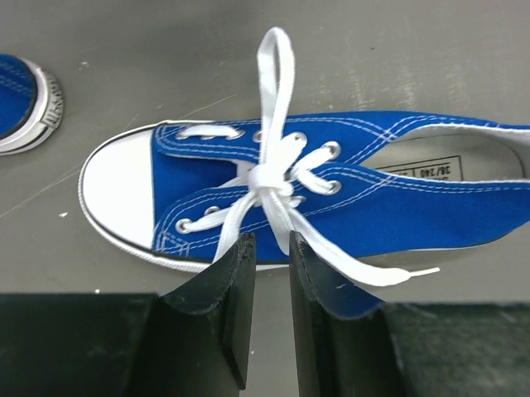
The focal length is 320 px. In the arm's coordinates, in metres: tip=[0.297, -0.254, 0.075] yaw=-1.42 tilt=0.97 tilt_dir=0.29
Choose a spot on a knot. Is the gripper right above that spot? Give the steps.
Knot: at (268, 184)
Going straight down, the gripper lands at: (272, 240)
Offset right in the picture ≈ 0.003 m
Offset up in the picture ≈ 0.024 m
Picture right, in the arm's axes = (cos(yaw), sin(yaw)) = (cos(-1.42), sin(-1.42)) = (0.150, -0.989)
Picture up, in the arm's axes = (-sin(yaw), cos(yaw)) = (0.989, 0.150)
Move = offset right * picture right + offset up * picture up = 0.003 * (0.150, -0.989) + 0.024 * (0.989, 0.150) = (0.024, 0.001) m
Target = tip + move = (0.297, -0.254) + (0.024, 0.001) = (0.321, -0.253) m
Length of the move = sqrt(0.024^2 + 0.001^2) = 0.024 m
Lined up (within 0.02 m)? 0.024 >= 0.02, so no
